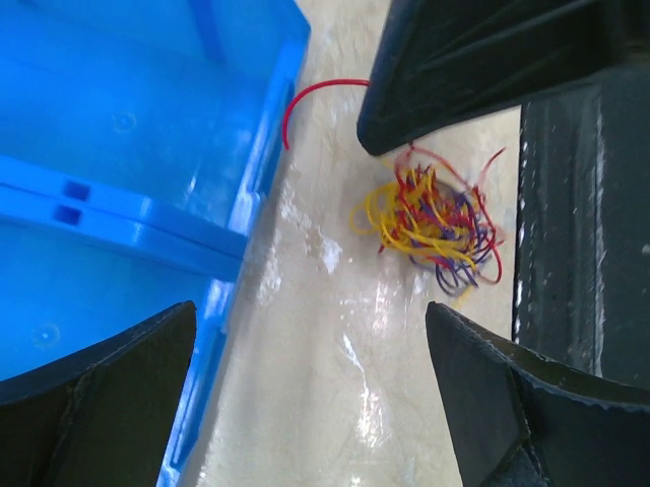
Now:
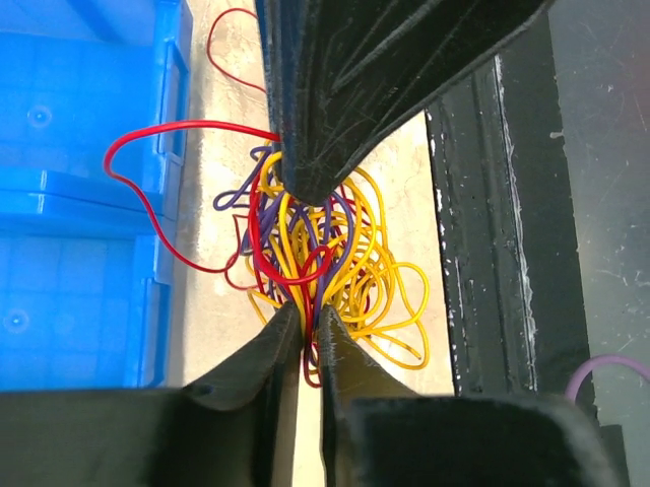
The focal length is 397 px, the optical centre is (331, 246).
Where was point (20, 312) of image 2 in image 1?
[53, 328]
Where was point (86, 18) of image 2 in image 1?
[201, 37]
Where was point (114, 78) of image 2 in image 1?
[209, 99]
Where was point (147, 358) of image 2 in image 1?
[190, 417]
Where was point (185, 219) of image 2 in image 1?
[251, 261]
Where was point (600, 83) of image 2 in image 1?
out of view
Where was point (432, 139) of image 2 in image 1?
[521, 228]
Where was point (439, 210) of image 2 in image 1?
[517, 304]
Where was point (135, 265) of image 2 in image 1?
[202, 310]
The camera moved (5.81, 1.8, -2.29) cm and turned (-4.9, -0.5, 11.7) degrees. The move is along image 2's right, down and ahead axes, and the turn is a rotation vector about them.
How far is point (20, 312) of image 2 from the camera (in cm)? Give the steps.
In image 1: (53, 328)
Lens distortion: small
With the camera's turn undone = (53, 328) rotated by (4.9, 0.5, -11.7) degrees = (82, 346)
Disparity in x = 82 - 20 = 62 px
Pixels from centre = 82 - 331 = -249 px
Depth = (focal length * move right - pixels from centre * move ahead) / disparity = (397 * 5.81 - (-249) * (-2.29)) / 62 = (2306.57 - 570.21) / 62 = 1736.36 / 62 = 28.0 cm
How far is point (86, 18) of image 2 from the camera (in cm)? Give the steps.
In image 1: (201, 37)
Lens distortion: small
With the camera's turn undone = (201, 37) rotated by (4.9, 0.5, -11.7) degrees = (154, 25)
Disparity in x = 154 - 86 = 68 px
Pixels from centre = 154 - 331 = -177 px
Depth = (focal length * move right - pixels from centre * move ahead) / disparity = (397 * 5.81 - (-177) * (-2.29)) / 68 = (2306.57 - 405.33) / 68 = 1901.24 / 68 = 28.0 cm
